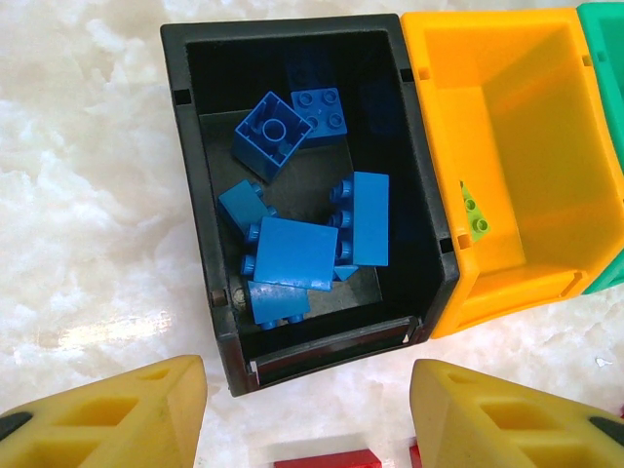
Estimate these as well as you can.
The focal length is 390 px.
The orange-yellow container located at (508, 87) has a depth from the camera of 10.8 inches.
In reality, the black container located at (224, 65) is 4.7 inches wide.
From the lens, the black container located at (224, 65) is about 7.7 inches away.
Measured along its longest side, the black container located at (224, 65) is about 7.2 inches.
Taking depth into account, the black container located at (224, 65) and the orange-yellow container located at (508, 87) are 8.1 inches apart.
